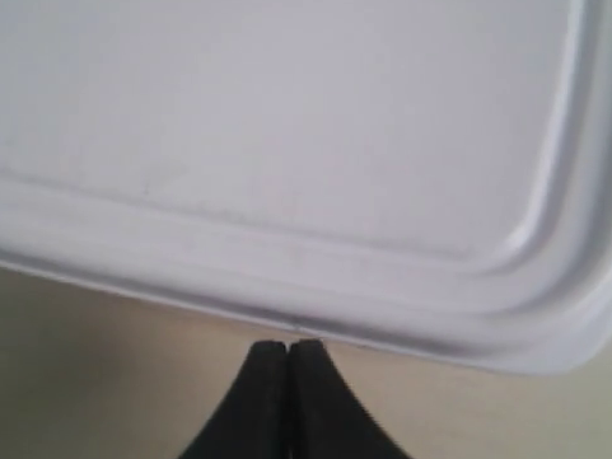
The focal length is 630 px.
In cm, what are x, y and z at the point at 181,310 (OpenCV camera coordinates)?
(-3.5, 2.3, 17.7)

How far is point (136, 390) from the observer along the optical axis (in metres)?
0.174

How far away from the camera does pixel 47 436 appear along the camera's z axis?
17.4 cm

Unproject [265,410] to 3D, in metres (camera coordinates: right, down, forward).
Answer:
(-0.006, 0.026, 0.090)

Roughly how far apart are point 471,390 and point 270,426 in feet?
0.302

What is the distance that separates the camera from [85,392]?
176 mm

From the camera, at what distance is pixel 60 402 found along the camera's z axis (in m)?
0.176

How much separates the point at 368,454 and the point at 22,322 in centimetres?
14.0

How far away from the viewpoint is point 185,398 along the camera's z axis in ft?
0.564

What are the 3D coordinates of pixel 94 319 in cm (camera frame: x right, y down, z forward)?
(-6.1, 2.6, 18.2)

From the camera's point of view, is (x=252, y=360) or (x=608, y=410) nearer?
(x=252, y=360)

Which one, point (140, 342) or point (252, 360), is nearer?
point (252, 360)

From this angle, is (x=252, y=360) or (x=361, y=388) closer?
(x=252, y=360)

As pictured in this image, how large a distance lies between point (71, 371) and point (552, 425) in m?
0.129

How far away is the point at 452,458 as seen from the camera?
6.29 inches

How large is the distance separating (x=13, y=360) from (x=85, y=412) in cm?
2.8

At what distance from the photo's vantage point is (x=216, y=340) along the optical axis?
17.5 cm

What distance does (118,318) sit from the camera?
18.1cm

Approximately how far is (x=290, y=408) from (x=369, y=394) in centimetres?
7.1

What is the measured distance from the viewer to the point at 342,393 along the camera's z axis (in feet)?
0.312

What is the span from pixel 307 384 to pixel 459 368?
80mm
